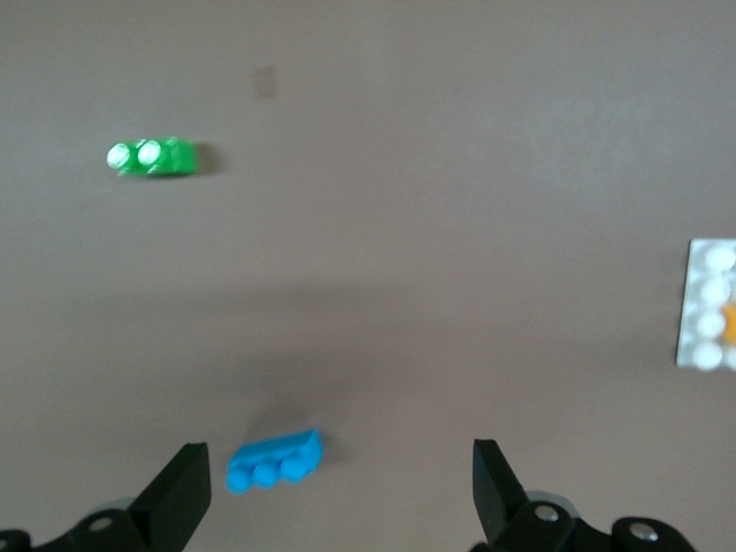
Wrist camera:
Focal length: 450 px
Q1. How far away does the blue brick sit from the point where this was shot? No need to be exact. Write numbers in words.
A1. forty-seven centimetres

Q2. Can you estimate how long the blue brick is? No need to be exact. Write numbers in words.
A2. eleven centimetres

